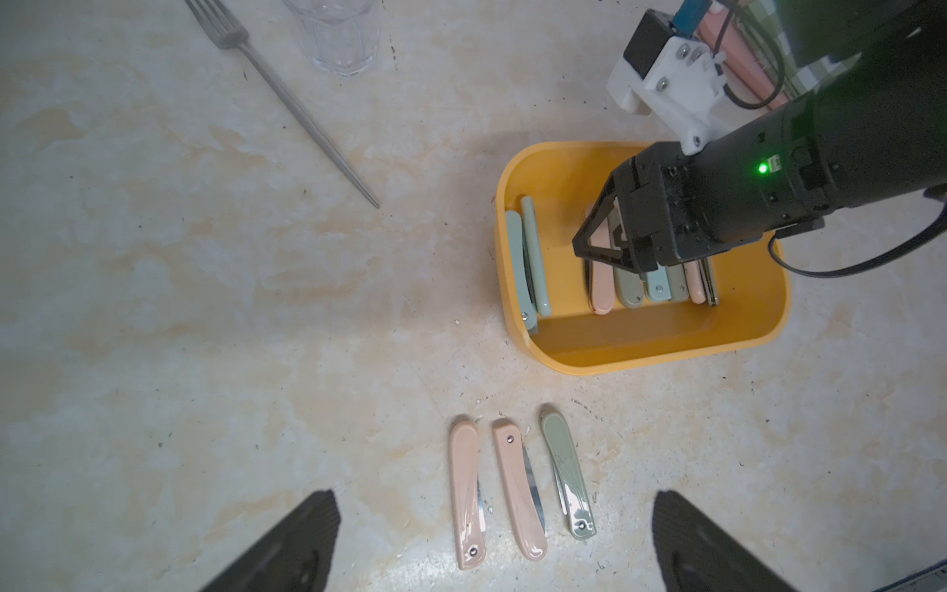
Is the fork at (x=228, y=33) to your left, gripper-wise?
yes

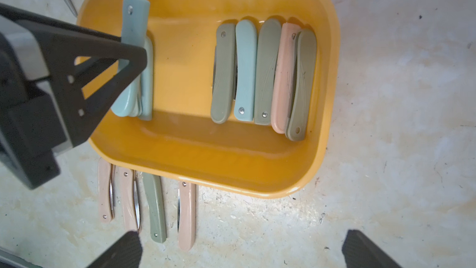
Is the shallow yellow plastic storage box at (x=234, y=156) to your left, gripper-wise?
yes

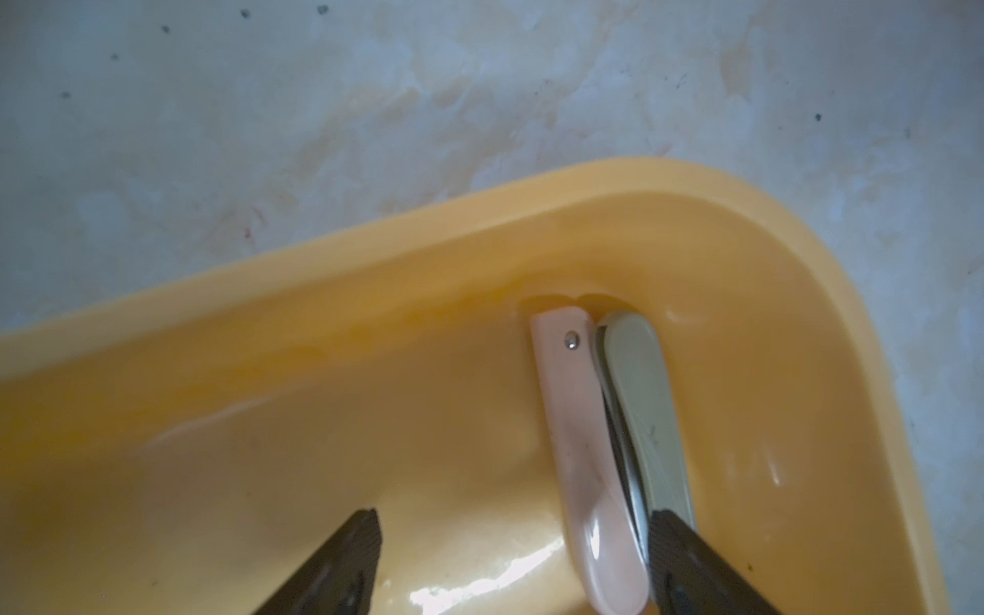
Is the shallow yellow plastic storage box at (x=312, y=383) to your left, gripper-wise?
yes

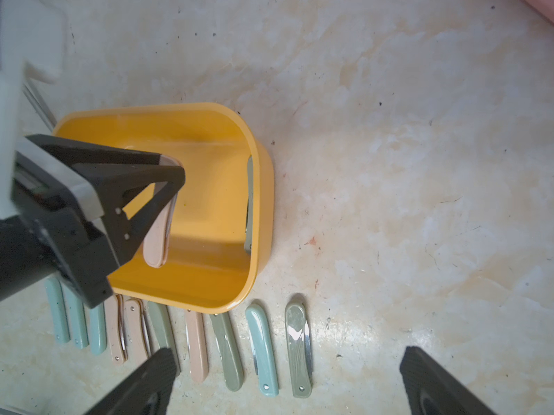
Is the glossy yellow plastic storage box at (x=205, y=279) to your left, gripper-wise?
yes

